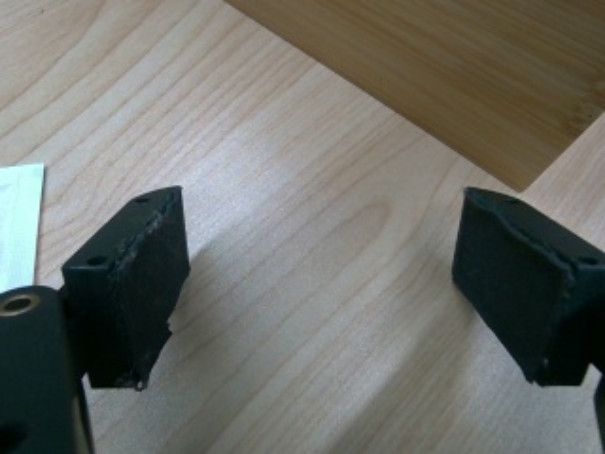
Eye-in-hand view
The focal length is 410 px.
Input: Which is at less depth: the surface at [354, 57] or the surface at [528, 330]? Reply in plain English.
Output: the surface at [528, 330]
Input: How far does the surface at [101, 69] lie from the point of view of this shot? Reply in plain English.
Output: It's 12.9 cm away.
Input: What's farther from the viewpoint: the surface at [430, 301] or the surface at [585, 263]? Reply in plain English.
Output: Probably the surface at [430, 301].
Input: What is the distance between the camera and the surface at [532, 116]? Reply in plain English.
Output: The depth is 9.7 cm.
Input: What distance is the surface at [568, 426] from the camera at? Reply in plain English.
Output: 8.9 cm or so.
Input: Please compute the straight-line distance between the surface at [528, 330] and the surface at [354, 57]. Reply in plain English.
Output: About 8.8 cm, straight-line.
